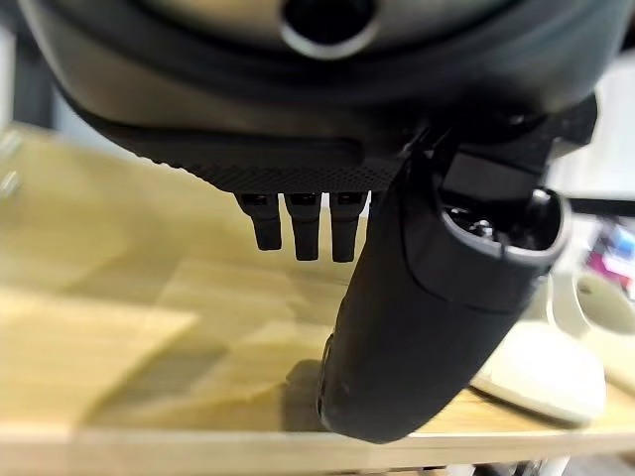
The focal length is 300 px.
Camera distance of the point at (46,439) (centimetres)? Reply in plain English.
Depth: 9.4 cm.
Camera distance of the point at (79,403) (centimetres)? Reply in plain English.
Depth: 10.7 cm.
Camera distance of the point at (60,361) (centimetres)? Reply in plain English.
Depth: 12.3 cm.
